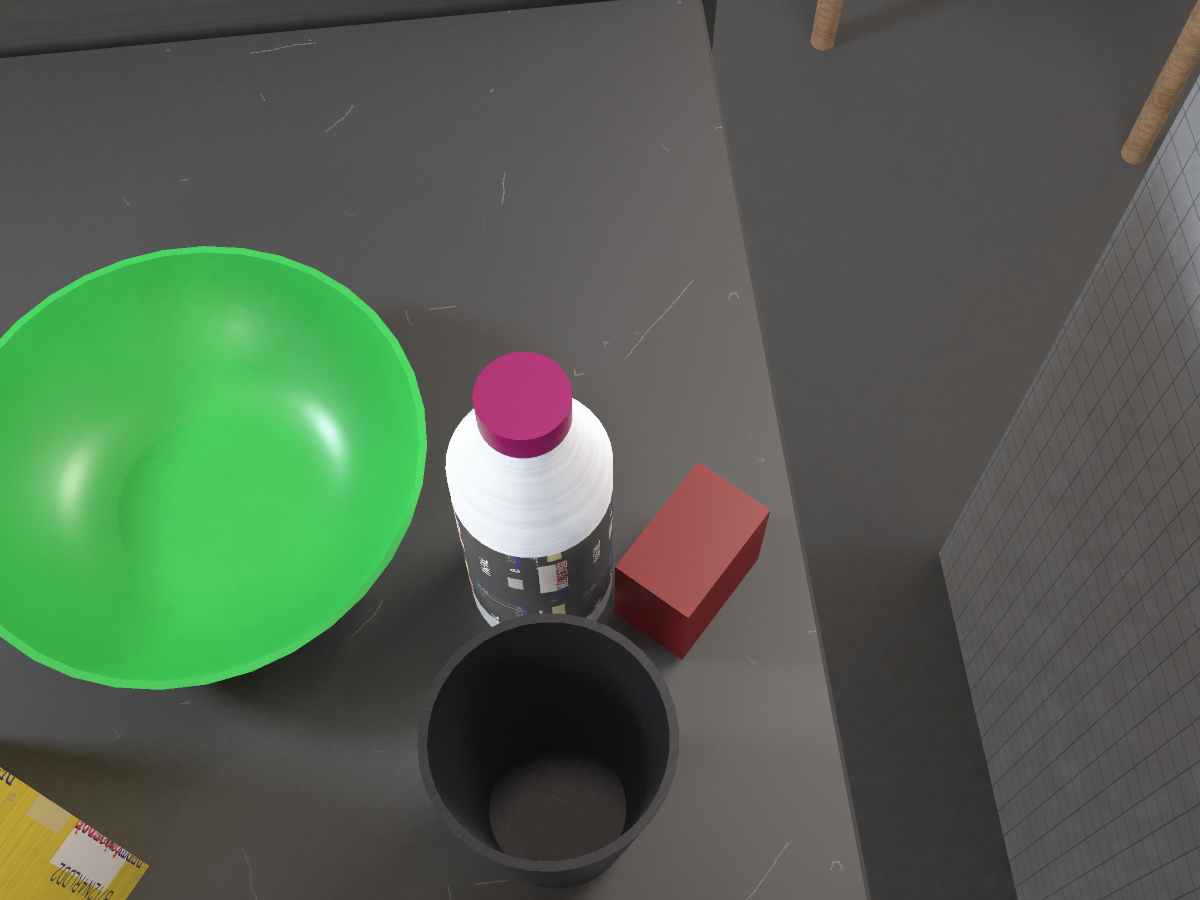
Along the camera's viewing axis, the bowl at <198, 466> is 61.8 cm out.
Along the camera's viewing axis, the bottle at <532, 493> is 47.8 cm out.
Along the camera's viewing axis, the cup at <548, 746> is 56.9 cm out.
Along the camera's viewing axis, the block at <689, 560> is 55.1 cm out.
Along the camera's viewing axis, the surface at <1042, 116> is 175.0 cm out.
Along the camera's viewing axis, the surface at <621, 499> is 61.6 cm out.
